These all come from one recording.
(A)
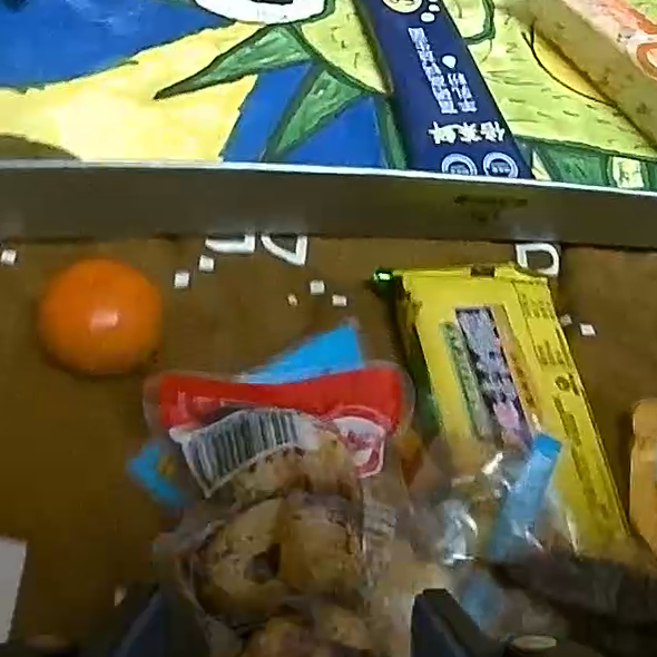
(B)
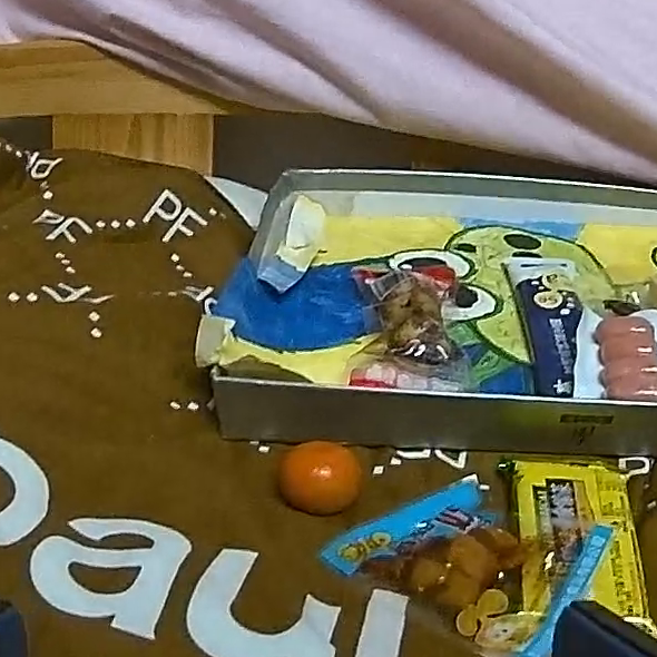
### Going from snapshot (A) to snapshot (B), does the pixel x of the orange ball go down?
no

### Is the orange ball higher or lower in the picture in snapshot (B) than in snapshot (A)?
lower

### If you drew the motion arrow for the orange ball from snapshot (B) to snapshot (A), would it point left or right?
left

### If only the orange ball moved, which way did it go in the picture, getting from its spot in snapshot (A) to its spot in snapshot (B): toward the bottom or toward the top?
toward the bottom

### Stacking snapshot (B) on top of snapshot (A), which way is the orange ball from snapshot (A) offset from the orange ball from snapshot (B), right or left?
left

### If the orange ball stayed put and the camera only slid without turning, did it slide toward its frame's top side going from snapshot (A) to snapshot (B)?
yes

